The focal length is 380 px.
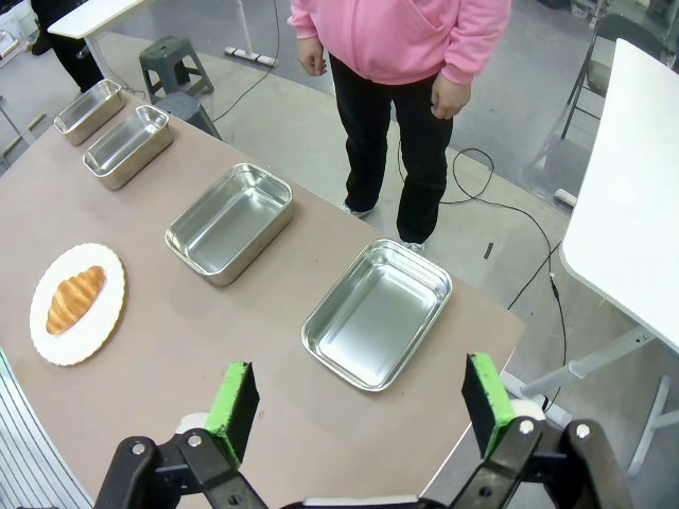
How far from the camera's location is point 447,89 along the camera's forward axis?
30.24 inches

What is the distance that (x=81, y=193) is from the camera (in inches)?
26.23

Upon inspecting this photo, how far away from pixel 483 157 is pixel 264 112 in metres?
1.268

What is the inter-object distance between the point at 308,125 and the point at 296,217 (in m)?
1.601

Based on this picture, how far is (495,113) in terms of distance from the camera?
201.9cm

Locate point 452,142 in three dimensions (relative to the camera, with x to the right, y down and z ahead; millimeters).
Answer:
(598, -638, 1906)

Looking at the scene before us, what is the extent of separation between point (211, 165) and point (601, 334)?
1591 millimetres

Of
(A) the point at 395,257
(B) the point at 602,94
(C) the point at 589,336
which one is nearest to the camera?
(A) the point at 395,257

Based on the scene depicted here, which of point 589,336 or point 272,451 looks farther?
point 589,336

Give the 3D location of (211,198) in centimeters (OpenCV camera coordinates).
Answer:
(-20.4, -10.1, 57.9)

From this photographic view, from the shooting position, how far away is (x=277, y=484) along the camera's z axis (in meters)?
0.414

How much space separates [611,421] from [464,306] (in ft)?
4.125

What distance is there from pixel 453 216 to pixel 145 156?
1345mm

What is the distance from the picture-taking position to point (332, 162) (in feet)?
6.185

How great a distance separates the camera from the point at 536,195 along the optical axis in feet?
5.611

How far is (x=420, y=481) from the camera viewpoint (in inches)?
16.09

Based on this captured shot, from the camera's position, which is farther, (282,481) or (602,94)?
(602,94)

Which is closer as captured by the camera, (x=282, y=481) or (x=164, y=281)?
(x=282, y=481)

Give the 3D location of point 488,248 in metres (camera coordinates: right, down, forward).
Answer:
(0.646, -0.060, 1.579)

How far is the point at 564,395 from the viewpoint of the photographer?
1.241 m

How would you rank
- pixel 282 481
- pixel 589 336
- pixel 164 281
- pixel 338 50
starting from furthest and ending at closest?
pixel 589 336 → pixel 338 50 → pixel 164 281 → pixel 282 481

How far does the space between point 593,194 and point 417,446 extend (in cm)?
56.1

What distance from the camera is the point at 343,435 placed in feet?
1.450
